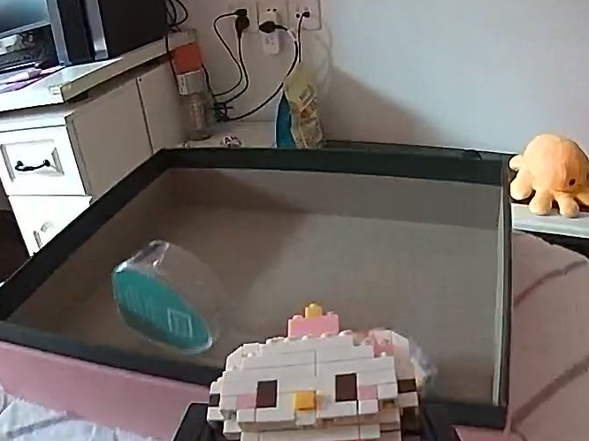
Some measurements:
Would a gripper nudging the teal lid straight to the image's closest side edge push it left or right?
Left
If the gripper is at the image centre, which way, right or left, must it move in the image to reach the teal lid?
Left
